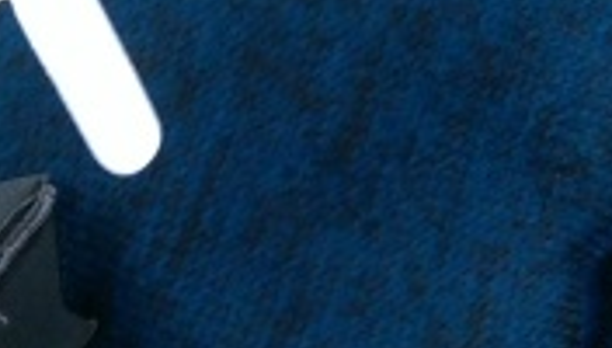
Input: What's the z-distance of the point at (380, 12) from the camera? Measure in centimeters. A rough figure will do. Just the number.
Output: 13
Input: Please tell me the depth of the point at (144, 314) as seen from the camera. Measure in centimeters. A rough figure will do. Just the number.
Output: 10
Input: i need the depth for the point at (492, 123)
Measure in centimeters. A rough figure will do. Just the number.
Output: 11
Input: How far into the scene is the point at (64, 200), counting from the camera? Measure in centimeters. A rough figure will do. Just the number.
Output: 10
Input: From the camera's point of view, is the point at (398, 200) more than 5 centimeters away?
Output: yes
